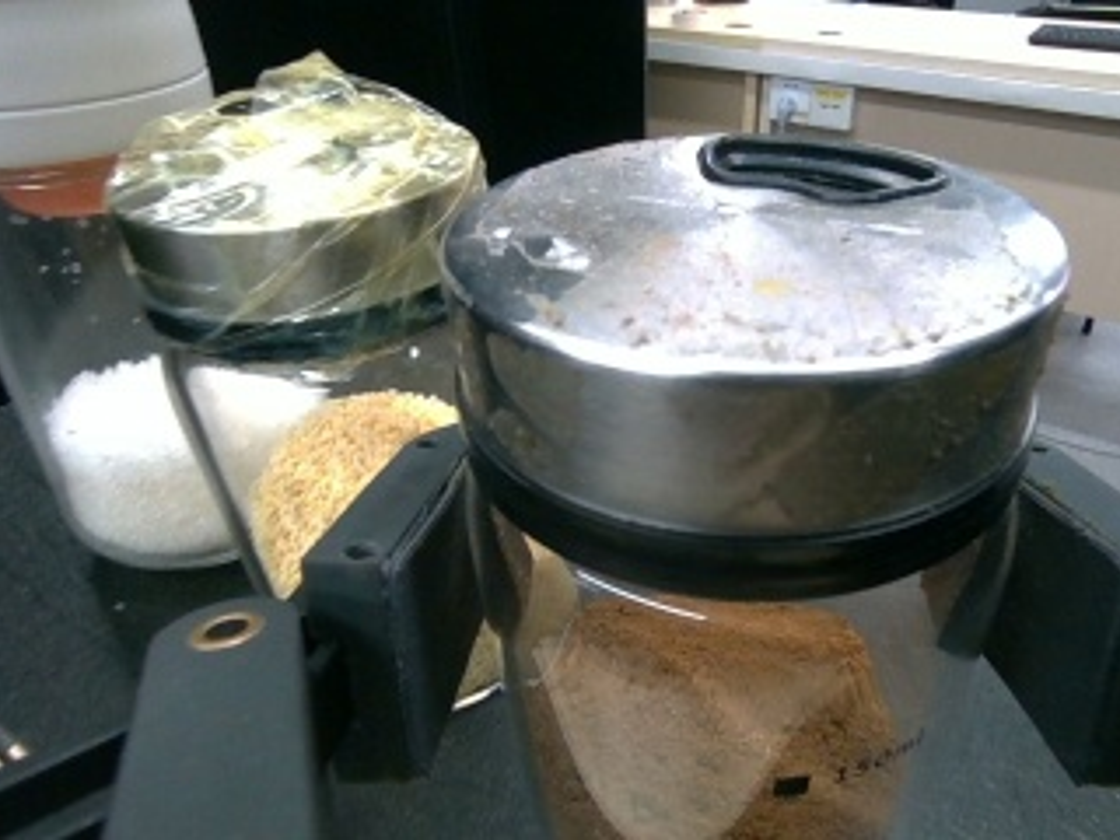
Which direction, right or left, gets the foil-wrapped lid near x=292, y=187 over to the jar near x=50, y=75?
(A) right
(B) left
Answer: B
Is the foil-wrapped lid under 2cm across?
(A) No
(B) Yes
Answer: A
